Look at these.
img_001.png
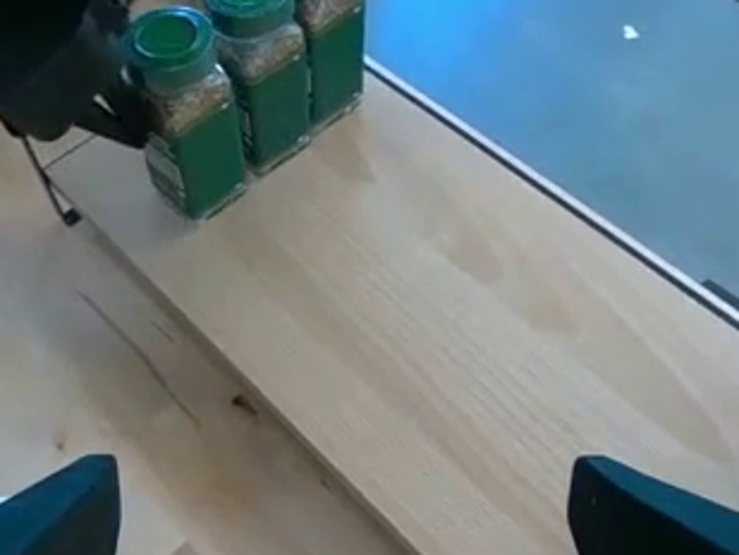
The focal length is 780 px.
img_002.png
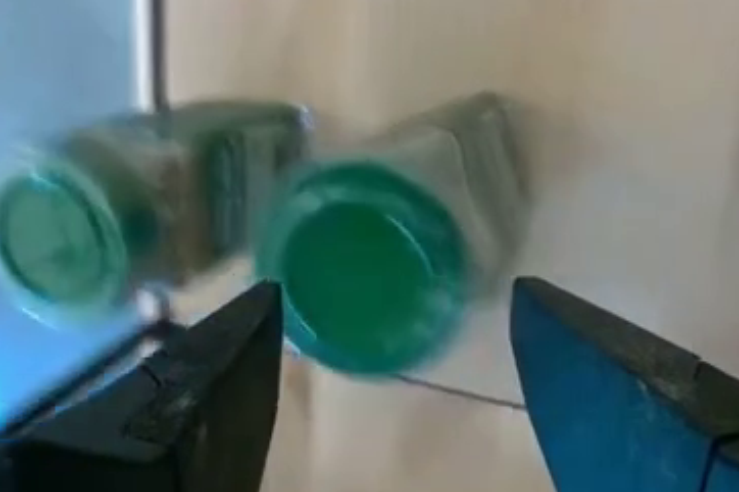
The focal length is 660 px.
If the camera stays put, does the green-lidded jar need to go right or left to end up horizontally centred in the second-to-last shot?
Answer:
right
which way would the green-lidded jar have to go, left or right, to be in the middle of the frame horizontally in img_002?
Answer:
right
